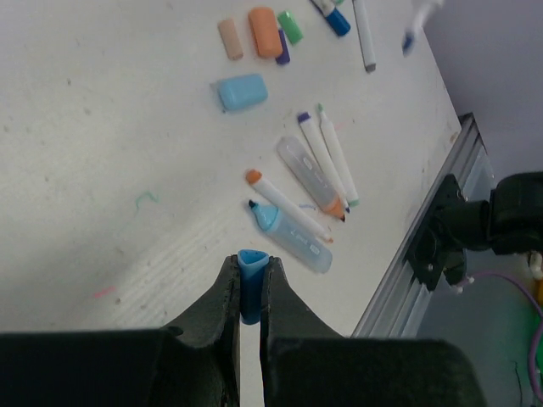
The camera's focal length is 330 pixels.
Depth to point (383, 90), please. Answer in a sentence.
=> The camera is separated from point (383, 90) by 43.9 cm.
Estimate the camera's range to point (244, 386). Answer in a sentence.
=> Point (244, 386) sits 7.6 cm from the camera.
How far would I have to move to get from point (244, 386) to point (259, 215) in a straight line? Answer in a sentence.
=> The distance from point (244, 386) to point (259, 215) is 19.5 cm.
If I'm looking through this camera, how far away is point (410, 295)? Answer in a sentence.
=> Relative to the camera, point (410, 295) sits at a depth of 41.1 cm.
How far is point (259, 215) from me, looking through this camera? Answer in a sentence.
=> Point (259, 215) is at a depth of 26.8 cm.
